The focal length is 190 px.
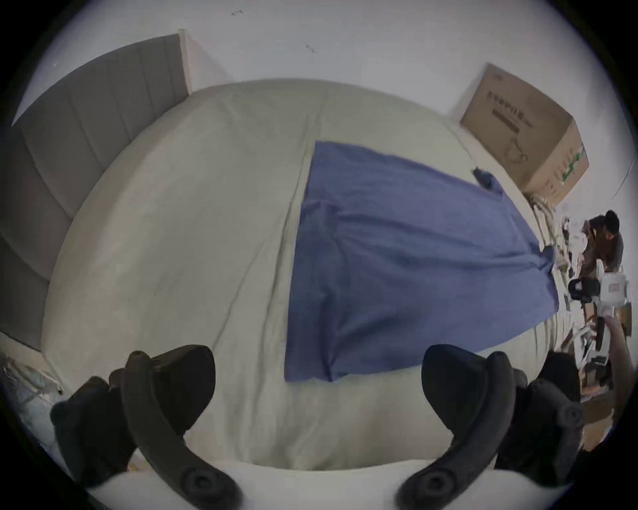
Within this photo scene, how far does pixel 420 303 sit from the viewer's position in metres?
0.18

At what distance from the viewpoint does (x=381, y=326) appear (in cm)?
16.1

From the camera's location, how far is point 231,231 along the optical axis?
7.39 inches

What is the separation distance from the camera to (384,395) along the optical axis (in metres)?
0.13

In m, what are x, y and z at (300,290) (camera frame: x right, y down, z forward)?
(-0.017, 0.031, 0.168)

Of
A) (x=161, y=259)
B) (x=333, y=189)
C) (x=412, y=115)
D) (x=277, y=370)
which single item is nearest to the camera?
(x=277, y=370)

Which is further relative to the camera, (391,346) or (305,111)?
(305,111)

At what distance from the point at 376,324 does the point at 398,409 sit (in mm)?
90

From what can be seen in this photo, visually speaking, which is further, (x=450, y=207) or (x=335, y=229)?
(x=450, y=207)

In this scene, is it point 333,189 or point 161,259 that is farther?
point 333,189

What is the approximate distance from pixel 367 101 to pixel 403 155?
0.33m

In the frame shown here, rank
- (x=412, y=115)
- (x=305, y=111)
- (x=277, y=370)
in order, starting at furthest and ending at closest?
(x=412, y=115) → (x=305, y=111) → (x=277, y=370)

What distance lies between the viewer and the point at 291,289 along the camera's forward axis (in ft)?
0.55

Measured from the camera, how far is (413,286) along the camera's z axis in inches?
7.30

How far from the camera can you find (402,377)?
143 millimetres

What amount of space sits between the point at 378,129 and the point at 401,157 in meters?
0.11

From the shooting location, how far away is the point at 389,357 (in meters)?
0.15

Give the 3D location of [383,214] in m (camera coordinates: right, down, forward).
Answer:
(0.082, -0.053, 0.227)

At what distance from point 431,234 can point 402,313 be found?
122mm

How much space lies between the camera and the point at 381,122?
375 mm

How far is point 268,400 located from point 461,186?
0.47 meters

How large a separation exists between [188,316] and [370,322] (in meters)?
0.17

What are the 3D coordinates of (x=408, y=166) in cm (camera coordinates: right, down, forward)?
(16.3, -16.4, 29.5)
